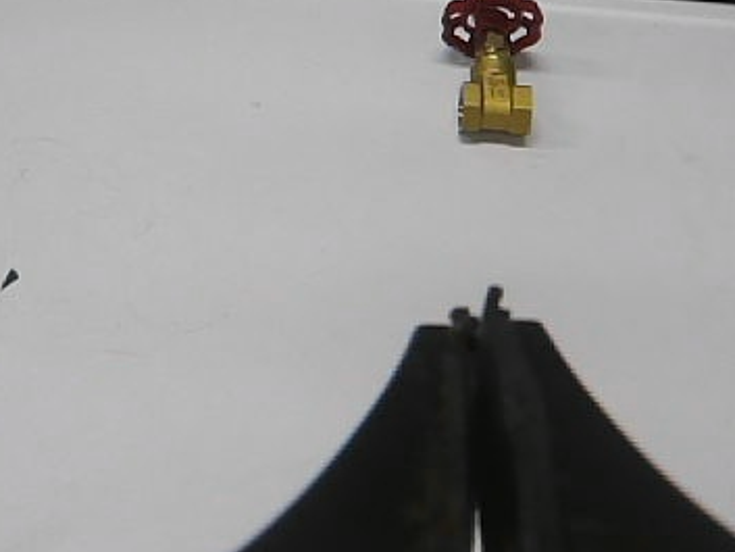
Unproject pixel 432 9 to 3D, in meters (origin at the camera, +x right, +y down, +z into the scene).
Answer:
(0.035, -0.148, 0.555)

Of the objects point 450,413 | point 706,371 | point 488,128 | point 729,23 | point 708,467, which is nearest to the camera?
point 450,413

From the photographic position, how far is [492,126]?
0.482 meters

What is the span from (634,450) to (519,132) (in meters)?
0.405

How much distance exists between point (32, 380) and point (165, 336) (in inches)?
1.90

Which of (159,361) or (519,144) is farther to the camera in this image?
(519,144)

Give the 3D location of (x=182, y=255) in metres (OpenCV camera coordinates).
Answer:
(-0.077, -0.009, 0.438)

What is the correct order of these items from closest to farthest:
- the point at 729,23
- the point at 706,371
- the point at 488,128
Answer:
the point at 706,371 < the point at 488,128 < the point at 729,23

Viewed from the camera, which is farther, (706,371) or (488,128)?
(488,128)

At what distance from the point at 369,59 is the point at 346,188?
0.093 m

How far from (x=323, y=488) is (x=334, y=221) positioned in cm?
36.8

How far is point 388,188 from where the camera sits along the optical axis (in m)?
0.468

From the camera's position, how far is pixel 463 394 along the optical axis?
0.107 m

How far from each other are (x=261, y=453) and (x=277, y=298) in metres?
0.069

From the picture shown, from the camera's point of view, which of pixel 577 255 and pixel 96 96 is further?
pixel 96 96

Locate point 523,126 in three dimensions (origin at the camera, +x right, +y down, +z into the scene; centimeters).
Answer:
(7.4, -7.1, 48.0)

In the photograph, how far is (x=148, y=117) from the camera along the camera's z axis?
0.490 meters

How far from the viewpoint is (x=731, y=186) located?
47.7 cm

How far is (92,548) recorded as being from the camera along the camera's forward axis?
0.359 meters

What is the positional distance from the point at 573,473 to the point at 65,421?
12.87 inches

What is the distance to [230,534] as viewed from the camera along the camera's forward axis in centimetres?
36.3

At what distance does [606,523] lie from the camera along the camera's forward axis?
78 millimetres

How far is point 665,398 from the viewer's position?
40.1cm
